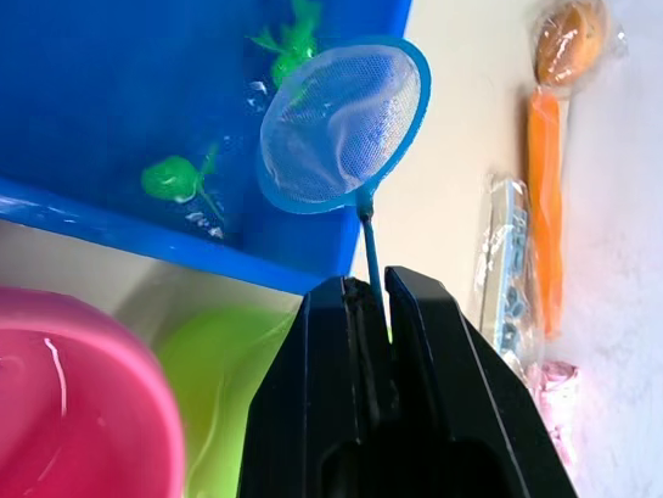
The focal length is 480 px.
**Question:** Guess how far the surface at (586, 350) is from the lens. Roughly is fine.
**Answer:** Maybe 57 cm.

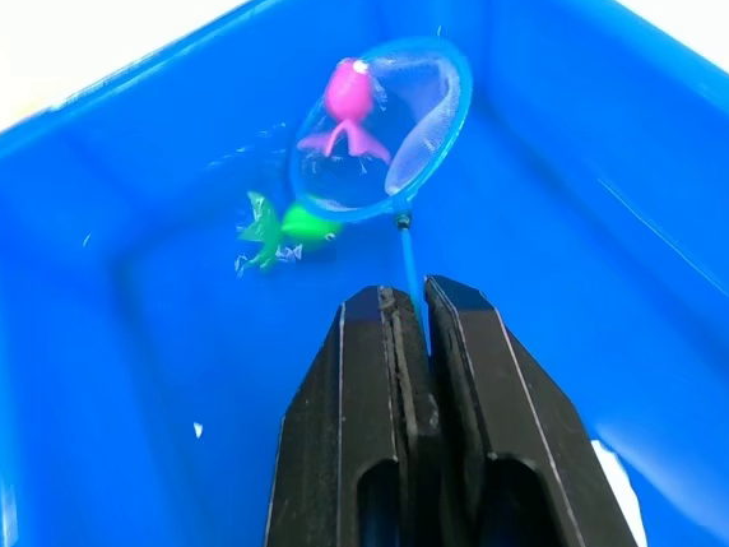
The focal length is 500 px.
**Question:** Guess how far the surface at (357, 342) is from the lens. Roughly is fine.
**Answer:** Maybe 7 cm.

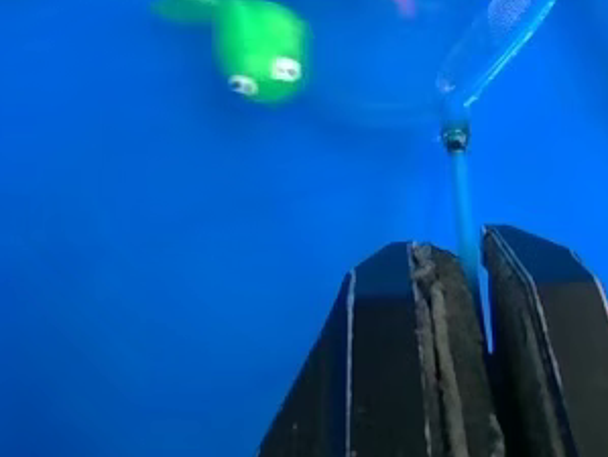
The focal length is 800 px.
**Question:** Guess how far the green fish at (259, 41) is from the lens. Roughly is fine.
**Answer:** Maybe 14 cm.

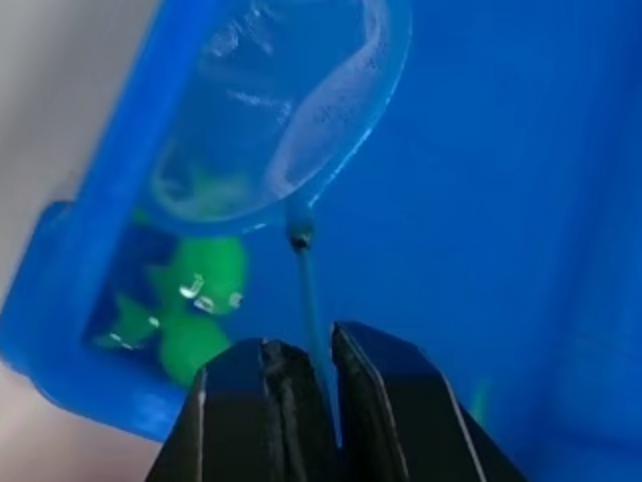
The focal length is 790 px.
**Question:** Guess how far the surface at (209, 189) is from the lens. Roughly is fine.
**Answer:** Maybe 18 cm.

